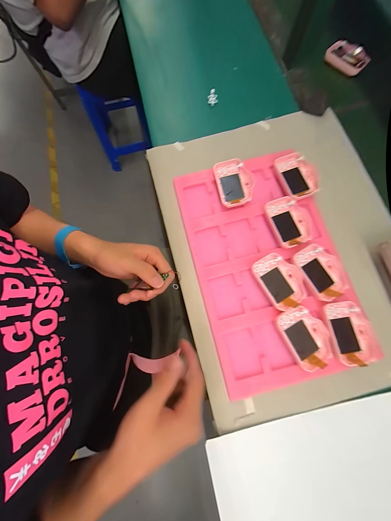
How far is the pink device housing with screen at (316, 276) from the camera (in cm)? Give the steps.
Opposite edges: (305, 246), (339, 297)
True span ≈ 9.6 cm
Span in the image = √((339 - 305)² + (297 - 246)²) = 61 px
Focal length ≈ 200 px
Depth = focal length × true span / span in the image = 200 × 9.6 / 61 = 31.5 cm
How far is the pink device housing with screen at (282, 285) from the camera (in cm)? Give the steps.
Opposite edges: (265, 256), (296, 306)
True span ≈ 9.3 cm
Span in the image = √((296 - 265)² + (306 - 256)²) = 59 px
Depth = focal length × true span / span in the image = 200 × 9.3 / 59 = 31.5 cm
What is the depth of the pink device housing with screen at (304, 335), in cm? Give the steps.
Opposite edges: (290, 309), (324, 368)
True span ≈ 10.0 cm
Span in the image = √((324 - 290)² + (368 - 309)²) = 68 px
Depth = focal length × true span / span in the image = 200 × 10.0 / 68 = 29.4 cm
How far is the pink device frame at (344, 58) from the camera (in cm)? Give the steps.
Opposite edges: (329, 47), (363, 69)
True span ≈ 8.7 cm
Span in the image = √((363 - 329)² + (69 - 47)²) = 40 px
Depth = focal length × true span / span in the image = 200 × 8.7 / 40 = 43.5 cm
